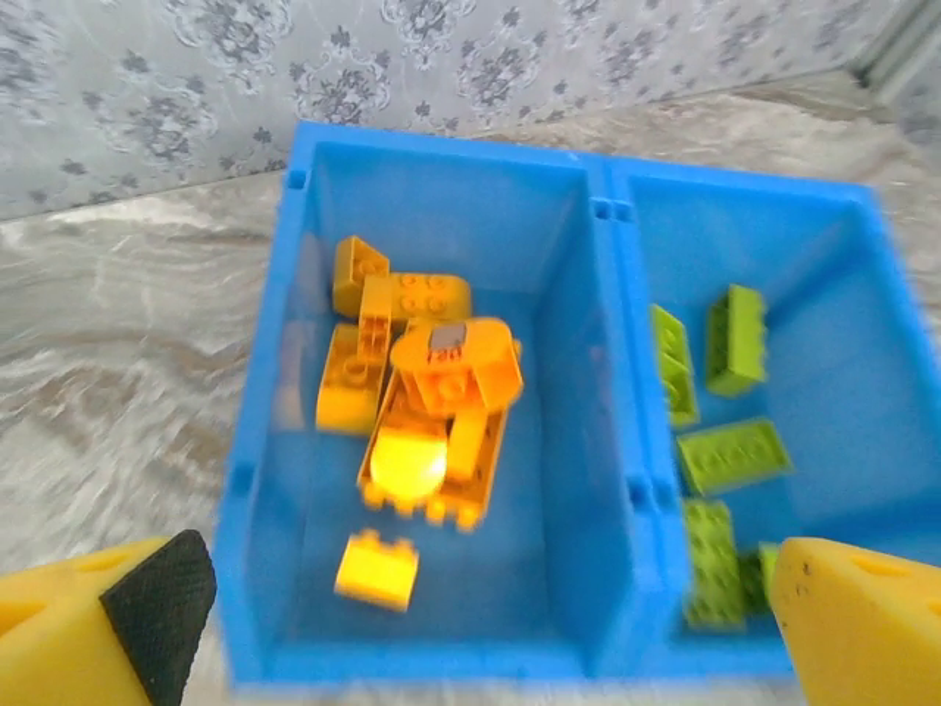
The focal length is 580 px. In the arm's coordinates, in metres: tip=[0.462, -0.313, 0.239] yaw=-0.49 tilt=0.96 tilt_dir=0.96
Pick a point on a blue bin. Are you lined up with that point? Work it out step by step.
Blue bin: pixel (441, 155)
Going straight down, the gripper lands at: (421, 634)
Error right in the image ≈ -0.005 m (measured in the arm's xy plane; from this camera angle, the point appears right of the landing spot)
Error up in the image ≈ 0.203 m
Image right, in the arm's axes = (cos(yaw), sin(yaw)) = (cos(-0.49), sin(-0.49)) = (0.882, -0.471)
Image up, in the arm's axes = (-sin(yaw), cos(yaw)) = (0.471, 0.882)
Move = error right × image right + error up × image up = -0.005 × (0.882, -0.471) + 0.203 × (0.471, 0.882) = (0.091, 0.181) m
New position = tip + move = (0.462, -0.313) + (0.091, 0.181) = (0.553, -0.132) m
Length of the move = √(0.091² + 0.181²) = 0.203 m
Lined up (within 0.02 m)? 0.203 ≥ 0.02, so no
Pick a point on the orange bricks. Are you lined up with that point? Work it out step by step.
Orange bricks: pixel (434, 405)
Going straight down, the gripper lands at: (421, 634)
Error right in the image ≈ 0.002 m
Error up in the image ≈ 0.105 m
Image right, in the arm's axes = (cos(yaw), sin(yaw)) = (cos(-0.49), sin(-0.49)) = (0.882, -0.471)
Image up, in the arm's axes = (-sin(yaw), cos(yaw)) = (0.471, 0.882)
Move = error right × image right + error up × image up = 0.002 × (0.882, -0.471) + 0.105 × (0.471, 0.882) = (0.051, 0.092) m
New position = tip + move = (0.462, -0.313) + (0.051, 0.092) = (0.513, -0.221) m
Length of the move = √(0.051² + 0.092²) = 0.105 m
Lined up (within 0.02 m)? 0.105 ≥ 0.02, so no
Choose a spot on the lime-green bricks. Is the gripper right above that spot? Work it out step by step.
Lime-green bricks: pixel (728, 456)
Going straight down, the gripper lands at: (421, 634)
Error right in the image ≈ 0.176 m
Error up in the image ≈ 0.096 m
Image right, in the arm's axes = (cos(yaw), sin(yaw)) = (cos(-0.49), sin(-0.49)) = (0.882, -0.471)
Image up, in the arm's axes = (-sin(yaw), cos(yaw)) = (0.471, 0.882)
Move = error right × image right + error up × image up = 0.176 × (0.882, -0.471) + 0.096 × (0.471, 0.882) = (0.200, 0.002) m
New position = tip + move = (0.462, -0.313) + (0.200, 0.002) = (0.662, -0.311) m
Length of the move = √(0.200² + 0.002²) = 0.200 m
Lined up (within 0.02 m)? 0.200 ≥ 0.02, so no
